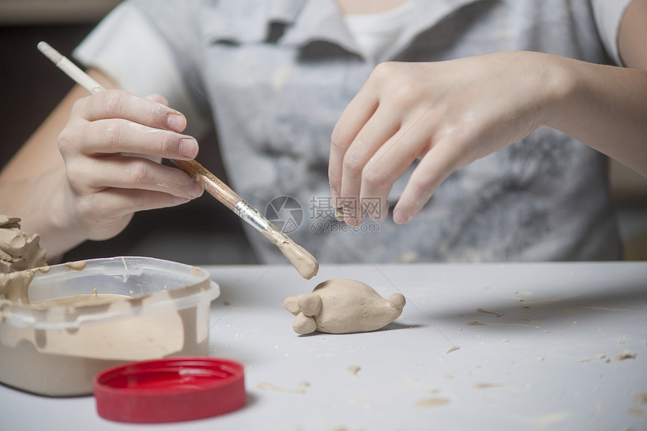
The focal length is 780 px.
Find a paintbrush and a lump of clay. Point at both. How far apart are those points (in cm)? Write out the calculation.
Paintbrush: at (207, 182), depth ≈ 47.4 cm
Lump of clay: at (342, 308), depth ≈ 44.1 cm
Offset in the image plane ≈ 10.9 cm
Depth offset = 47.4 - 44.1 = 3.3 cm
Straight-line distance = √(offset in the image plane² + depth offset²) = √(10.9² + 3.3²) = 11.4 cm
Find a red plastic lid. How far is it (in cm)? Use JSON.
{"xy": [169, 390], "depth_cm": 35.7}
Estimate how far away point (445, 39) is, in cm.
67.3
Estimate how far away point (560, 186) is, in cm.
69.4
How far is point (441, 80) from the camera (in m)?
0.426
